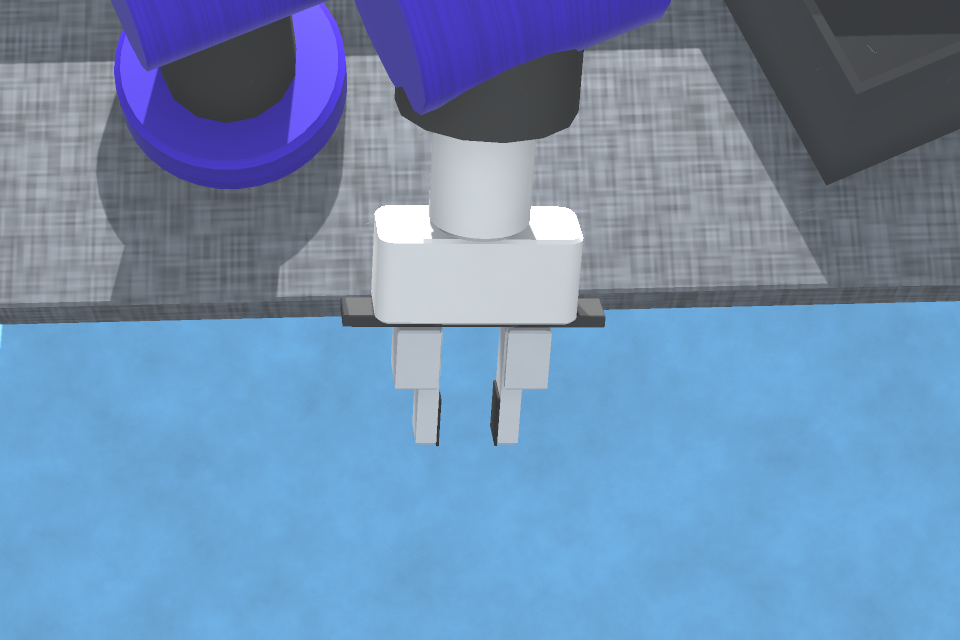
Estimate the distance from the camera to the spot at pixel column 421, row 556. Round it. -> 2.1m
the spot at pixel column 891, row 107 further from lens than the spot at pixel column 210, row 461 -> no
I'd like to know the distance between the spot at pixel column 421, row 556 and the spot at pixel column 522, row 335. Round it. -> 1.0m
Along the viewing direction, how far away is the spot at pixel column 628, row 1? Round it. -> 1.0m
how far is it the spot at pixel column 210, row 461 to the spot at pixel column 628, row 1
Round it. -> 1.1m
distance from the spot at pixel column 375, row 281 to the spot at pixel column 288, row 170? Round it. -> 0.4m
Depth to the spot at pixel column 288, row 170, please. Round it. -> 1.5m
